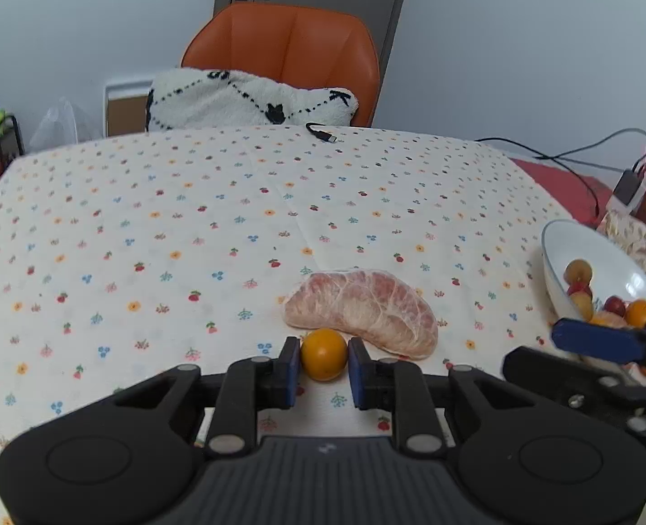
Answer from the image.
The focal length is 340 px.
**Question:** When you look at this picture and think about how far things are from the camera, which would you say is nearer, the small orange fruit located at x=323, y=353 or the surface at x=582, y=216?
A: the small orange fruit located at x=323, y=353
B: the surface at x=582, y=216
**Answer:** A: the small orange fruit located at x=323, y=353

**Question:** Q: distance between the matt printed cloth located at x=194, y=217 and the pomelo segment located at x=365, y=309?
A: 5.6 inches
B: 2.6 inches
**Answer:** A: 5.6 inches

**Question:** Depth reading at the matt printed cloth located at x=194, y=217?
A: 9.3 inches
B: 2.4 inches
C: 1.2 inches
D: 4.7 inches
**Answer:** A: 9.3 inches

